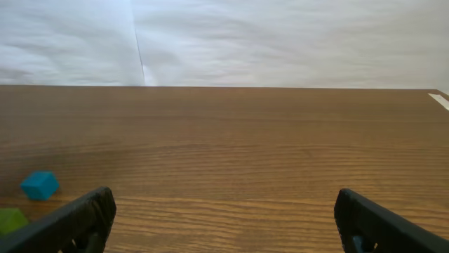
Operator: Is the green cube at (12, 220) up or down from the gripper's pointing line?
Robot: down
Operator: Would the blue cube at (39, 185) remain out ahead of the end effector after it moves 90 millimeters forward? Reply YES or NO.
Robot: YES
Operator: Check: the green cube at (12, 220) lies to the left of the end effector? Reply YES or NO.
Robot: YES
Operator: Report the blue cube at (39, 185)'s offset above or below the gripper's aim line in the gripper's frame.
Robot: 134 millimeters down
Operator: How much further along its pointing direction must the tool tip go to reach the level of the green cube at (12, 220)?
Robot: approximately 101 millimeters
